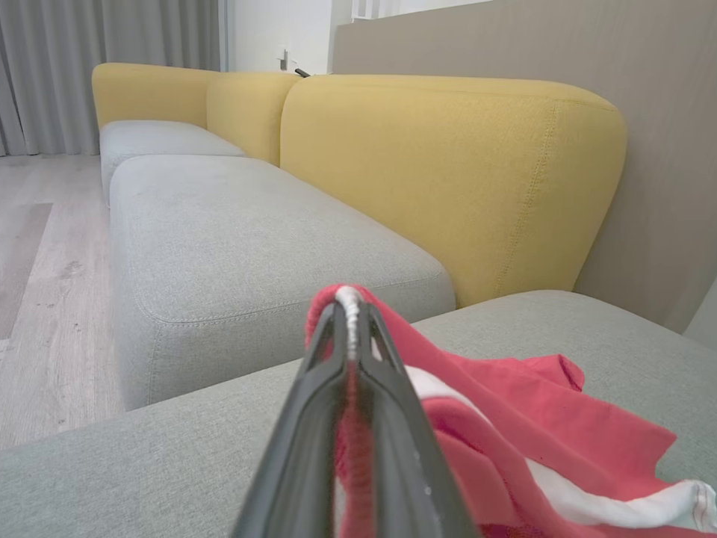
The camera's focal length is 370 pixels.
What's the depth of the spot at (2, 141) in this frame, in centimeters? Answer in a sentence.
The distance between the lens and the spot at (2, 141) is 251.5 centimeters.
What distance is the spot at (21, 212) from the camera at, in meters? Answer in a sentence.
Along the camera's viewing axis, the spot at (21, 212) is 1.587 meters out.
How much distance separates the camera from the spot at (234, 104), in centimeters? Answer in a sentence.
The spot at (234, 104) lies at roughly 186.3 centimeters from the camera.
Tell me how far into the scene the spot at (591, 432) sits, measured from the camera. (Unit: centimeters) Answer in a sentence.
Looking through the camera, the spot at (591, 432) is about 23.5 centimeters away.
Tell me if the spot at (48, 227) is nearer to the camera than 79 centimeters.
No.
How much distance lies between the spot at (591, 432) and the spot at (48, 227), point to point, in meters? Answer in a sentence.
In the real scene, the spot at (591, 432) and the spot at (48, 227) are separated by 1.935 meters, point to point.
